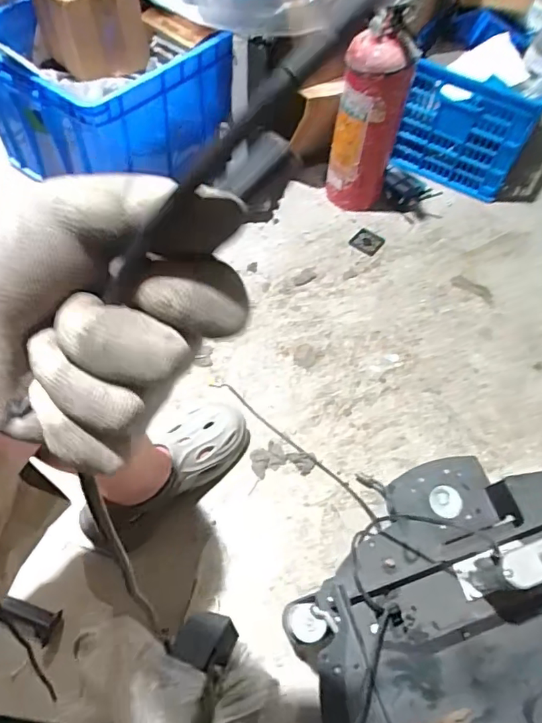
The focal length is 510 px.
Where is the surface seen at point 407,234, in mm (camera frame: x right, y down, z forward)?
(324, -302, 1217)

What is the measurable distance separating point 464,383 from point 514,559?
46.9cm

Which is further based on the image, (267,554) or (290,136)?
(290,136)

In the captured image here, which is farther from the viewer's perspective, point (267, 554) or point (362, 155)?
point (362, 155)

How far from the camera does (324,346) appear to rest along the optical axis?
3.368 feet

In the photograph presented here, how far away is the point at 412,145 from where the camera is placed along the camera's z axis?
4.241 feet

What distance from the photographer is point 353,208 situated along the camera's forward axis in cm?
123.9

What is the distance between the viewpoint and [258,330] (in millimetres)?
1031

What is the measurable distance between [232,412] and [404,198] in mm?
712

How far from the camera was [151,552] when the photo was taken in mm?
802

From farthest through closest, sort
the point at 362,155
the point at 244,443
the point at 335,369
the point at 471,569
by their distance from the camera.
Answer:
the point at 362,155, the point at 335,369, the point at 244,443, the point at 471,569

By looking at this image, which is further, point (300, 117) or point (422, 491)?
point (300, 117)

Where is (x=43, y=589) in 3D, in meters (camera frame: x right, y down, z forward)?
(-0.333, 0.335, 0.751)

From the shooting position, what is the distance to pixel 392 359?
3.338ft

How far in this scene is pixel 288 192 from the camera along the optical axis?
1.256m

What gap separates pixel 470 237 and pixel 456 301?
20.7cm

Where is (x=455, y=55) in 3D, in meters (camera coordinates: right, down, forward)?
(0.448, -0.745, 1.246)

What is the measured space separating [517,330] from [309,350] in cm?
43.8

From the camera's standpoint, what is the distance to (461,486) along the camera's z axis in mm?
780

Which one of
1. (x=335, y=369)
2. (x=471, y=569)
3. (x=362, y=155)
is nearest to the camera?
(x=471, y=569)

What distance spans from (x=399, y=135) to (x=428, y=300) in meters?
0.473

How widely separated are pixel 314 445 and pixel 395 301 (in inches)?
15.33

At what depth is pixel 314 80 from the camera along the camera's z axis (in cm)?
110.1
